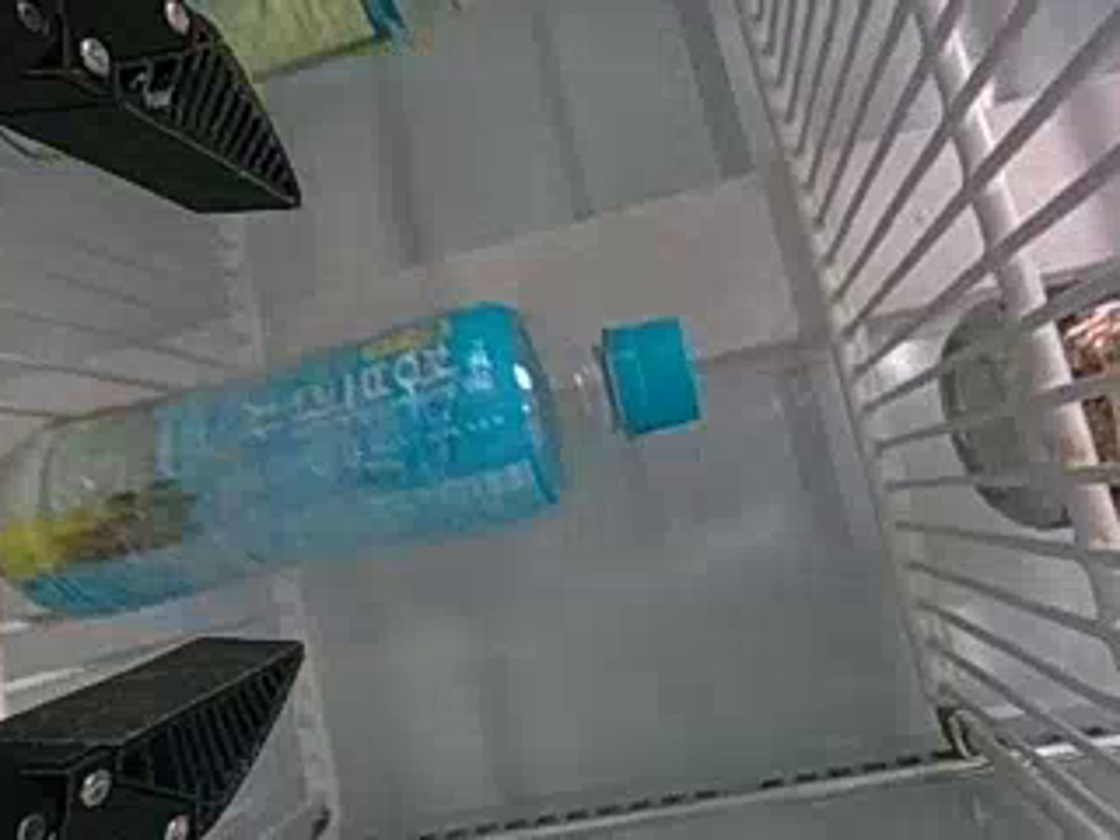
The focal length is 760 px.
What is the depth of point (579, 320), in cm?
37.6
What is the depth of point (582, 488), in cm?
38.1
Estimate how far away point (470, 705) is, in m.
0.38
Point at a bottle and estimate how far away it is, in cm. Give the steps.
Position in the image: (393, 446)
Endpoints: (312, 355), (367, 550)
Apparent size = √((367 - 312)² + (550 - 355)²) = 203 px
True size ≈ 5.6 cm
Distance from the camera = focal length · true size / apparent size = 760 · 5.6 / 203 = 21.0 cm
